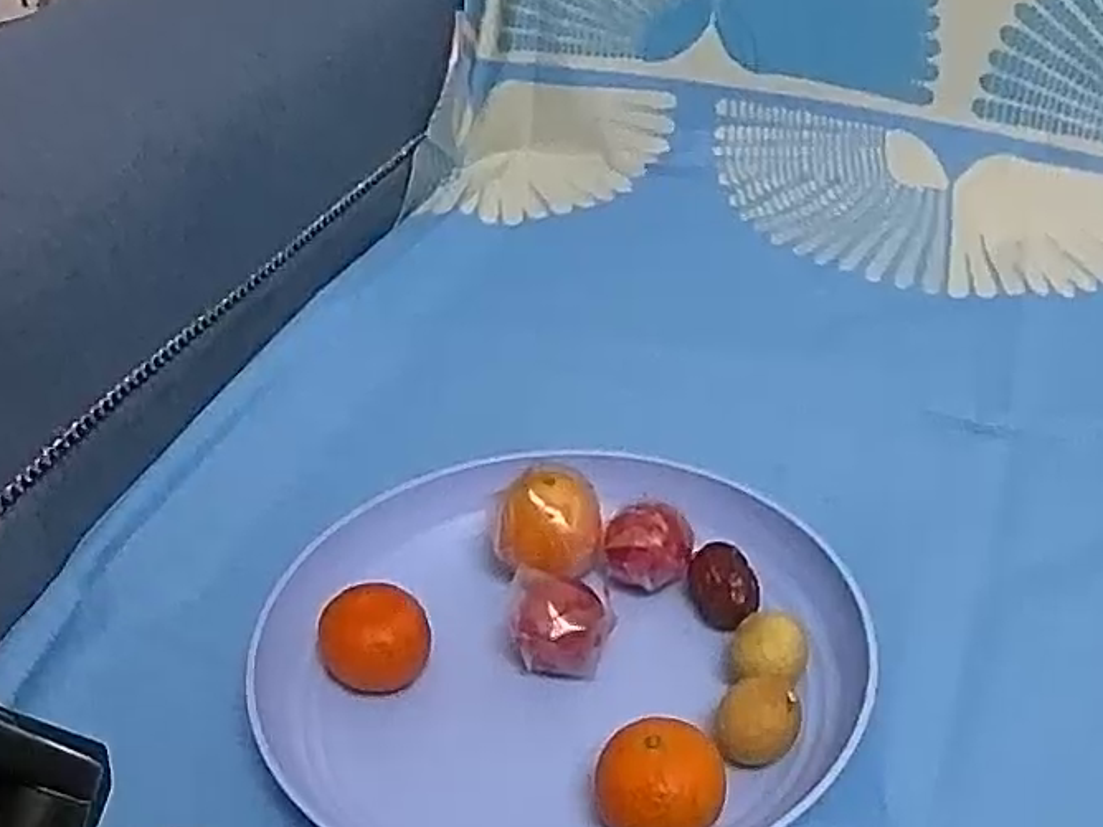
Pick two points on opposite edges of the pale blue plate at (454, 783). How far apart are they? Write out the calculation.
Actual span ≈ 19.8 cm
Edge pixels: (246, 679), (875, 679)
Span in the image = 875 − 246 = 629 px
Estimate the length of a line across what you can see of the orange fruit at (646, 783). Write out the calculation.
Actual span ≈ 3.7 cm
Edge pixels: (595, 783), (725, 783)
Span in the image = 725 − 595 = 130 px
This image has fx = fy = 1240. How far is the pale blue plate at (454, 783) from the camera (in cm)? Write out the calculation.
Depth = focal length × actual span / span in the image = 1240 × 19.8 / 629 = 39.0 cm
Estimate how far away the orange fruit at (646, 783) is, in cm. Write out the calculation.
Depth = focal length × actual span / span in the image = 1240 × 3.7 / 130 = 35.3 cm
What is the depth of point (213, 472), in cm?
49.3
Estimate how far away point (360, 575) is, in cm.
43.3
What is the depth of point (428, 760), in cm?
38.1
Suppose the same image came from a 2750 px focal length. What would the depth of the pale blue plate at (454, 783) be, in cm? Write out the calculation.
Depth = focal length × actual span / span in the image = 2750 × 19.8 / 629 = 86.6 cm
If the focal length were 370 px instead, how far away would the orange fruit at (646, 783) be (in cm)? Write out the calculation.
Depth = focal length × actual span / span in the image = 370 × 3.7 / 130 = 10.5 cm
